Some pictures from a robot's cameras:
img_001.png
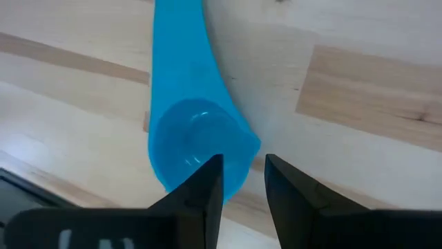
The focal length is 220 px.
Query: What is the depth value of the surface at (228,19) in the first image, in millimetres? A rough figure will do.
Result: 121mm
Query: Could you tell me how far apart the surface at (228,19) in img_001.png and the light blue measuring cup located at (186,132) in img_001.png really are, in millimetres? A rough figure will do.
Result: 69mm
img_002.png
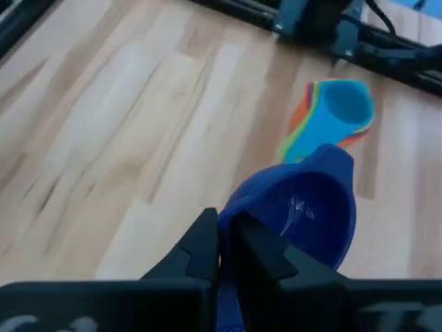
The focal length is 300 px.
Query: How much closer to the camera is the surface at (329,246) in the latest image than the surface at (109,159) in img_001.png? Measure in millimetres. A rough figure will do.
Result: 50mm
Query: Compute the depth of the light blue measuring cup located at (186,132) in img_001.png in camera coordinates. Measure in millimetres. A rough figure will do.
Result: 139mm
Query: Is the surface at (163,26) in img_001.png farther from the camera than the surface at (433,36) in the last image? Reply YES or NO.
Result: NO
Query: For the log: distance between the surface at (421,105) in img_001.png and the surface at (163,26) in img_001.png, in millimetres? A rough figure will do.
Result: 136mm
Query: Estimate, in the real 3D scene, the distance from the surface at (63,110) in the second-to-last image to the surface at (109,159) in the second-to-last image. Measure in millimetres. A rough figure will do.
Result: 55mm
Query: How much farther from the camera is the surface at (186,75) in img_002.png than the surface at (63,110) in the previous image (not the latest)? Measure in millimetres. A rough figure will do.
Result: 231mm
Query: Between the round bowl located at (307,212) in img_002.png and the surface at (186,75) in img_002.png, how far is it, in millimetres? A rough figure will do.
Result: 328mm
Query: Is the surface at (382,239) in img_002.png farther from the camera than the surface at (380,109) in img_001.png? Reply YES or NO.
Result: YES
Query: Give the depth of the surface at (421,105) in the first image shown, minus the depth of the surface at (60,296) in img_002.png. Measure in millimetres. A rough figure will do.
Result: 70mm
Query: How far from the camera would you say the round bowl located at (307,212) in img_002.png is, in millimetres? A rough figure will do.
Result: 128mm
